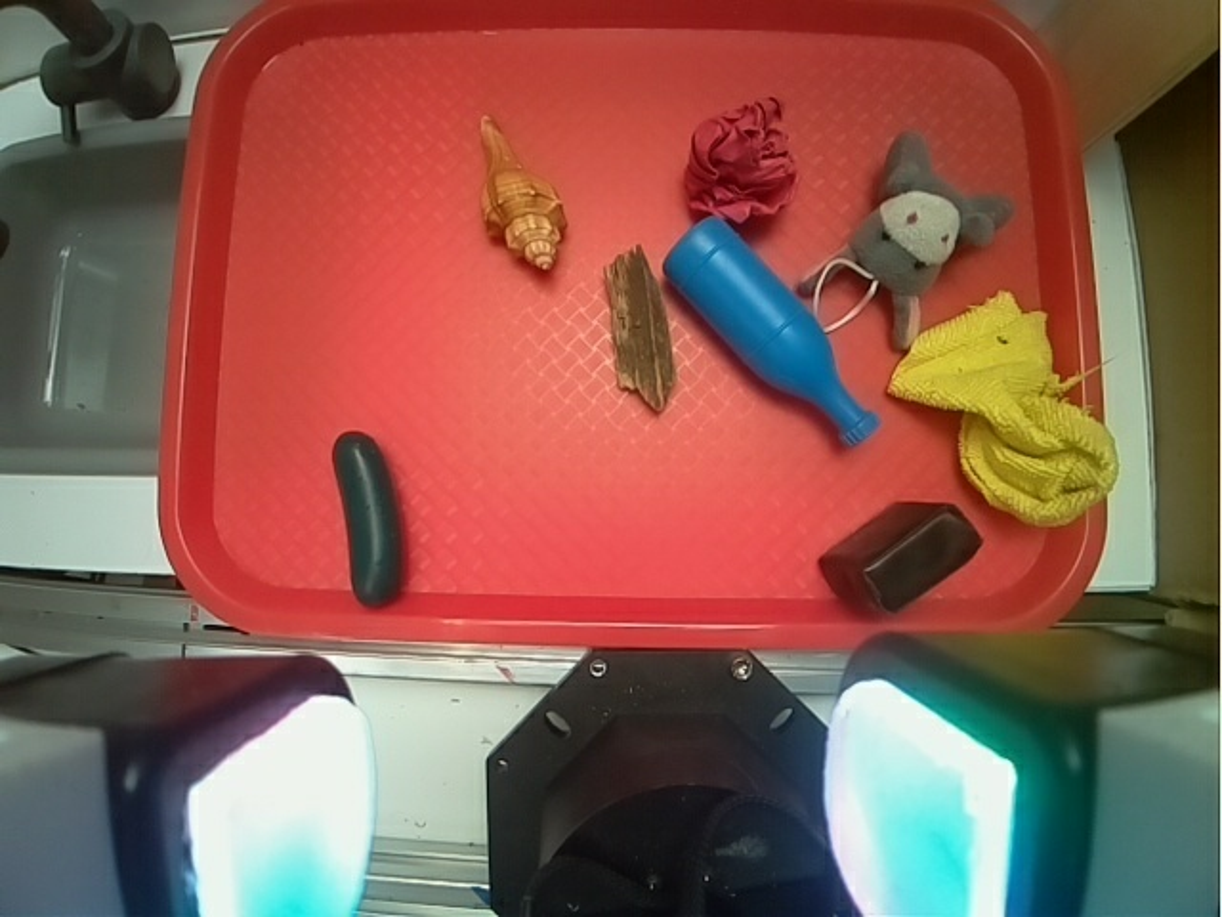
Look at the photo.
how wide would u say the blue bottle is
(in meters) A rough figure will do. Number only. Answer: 0.03
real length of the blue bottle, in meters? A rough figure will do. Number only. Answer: 0.11
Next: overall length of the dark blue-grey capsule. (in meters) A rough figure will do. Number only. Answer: 0.07
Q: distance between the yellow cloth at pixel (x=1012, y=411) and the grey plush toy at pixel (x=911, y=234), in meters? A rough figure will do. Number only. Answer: 0.08
